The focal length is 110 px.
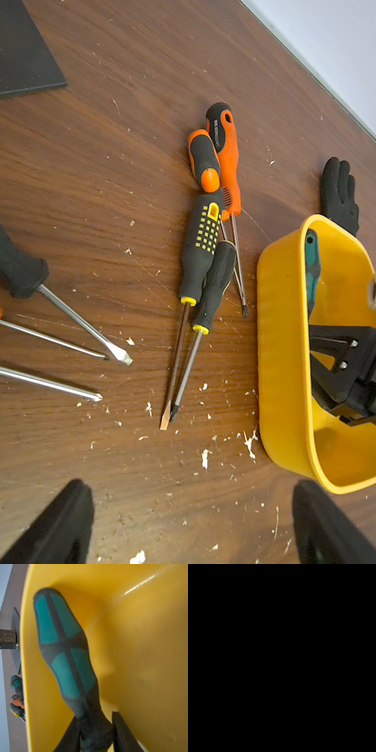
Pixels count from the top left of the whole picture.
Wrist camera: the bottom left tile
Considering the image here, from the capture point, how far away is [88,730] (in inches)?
2.65

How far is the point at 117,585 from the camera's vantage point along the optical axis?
8.5cm

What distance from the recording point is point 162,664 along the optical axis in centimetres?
7.9

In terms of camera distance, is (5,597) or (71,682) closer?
(71,682)

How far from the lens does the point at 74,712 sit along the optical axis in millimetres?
69

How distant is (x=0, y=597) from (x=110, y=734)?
69.4 cm

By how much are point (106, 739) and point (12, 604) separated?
0.481 m

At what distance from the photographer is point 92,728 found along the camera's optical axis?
0.221 feet

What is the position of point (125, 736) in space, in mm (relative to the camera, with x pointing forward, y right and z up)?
(65, 19, -45)

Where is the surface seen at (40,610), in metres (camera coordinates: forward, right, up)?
(0.065, -0.034, 0.027)

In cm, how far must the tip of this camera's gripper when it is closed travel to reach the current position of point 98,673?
4.4

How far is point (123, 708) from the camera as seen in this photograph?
0.336 ft

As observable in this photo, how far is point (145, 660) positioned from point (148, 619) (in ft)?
0.097

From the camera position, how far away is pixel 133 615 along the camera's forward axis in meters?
0.086

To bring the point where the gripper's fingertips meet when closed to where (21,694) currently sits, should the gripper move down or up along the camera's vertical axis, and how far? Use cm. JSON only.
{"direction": "down", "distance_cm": 3.0}

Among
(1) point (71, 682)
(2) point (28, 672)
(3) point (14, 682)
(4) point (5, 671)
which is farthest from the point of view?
(4) point (5, 671)

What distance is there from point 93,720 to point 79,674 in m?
0.029

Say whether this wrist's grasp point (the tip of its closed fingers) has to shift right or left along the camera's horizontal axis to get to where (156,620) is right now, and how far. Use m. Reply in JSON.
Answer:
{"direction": "right", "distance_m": 0.041}

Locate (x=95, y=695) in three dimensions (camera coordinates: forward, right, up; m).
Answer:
(0.068, 0.001, -0.022)

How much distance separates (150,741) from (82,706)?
6.9cm

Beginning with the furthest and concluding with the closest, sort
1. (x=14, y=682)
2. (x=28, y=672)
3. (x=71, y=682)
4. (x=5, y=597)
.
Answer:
1. (x=5, y=597)
2. (x=14, y=682)
3. (x=28, y=672)
4. (x=71, y=682)

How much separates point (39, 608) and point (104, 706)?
0.105 m

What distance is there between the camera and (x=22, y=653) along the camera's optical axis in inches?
3.40

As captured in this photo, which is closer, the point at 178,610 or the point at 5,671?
the point at 178,610

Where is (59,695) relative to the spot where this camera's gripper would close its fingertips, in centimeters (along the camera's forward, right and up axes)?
(0.6, -3.8, 1.7)

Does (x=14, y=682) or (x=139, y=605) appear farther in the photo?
(x=14, y=682)

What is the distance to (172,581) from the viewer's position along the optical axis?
0.226 feet
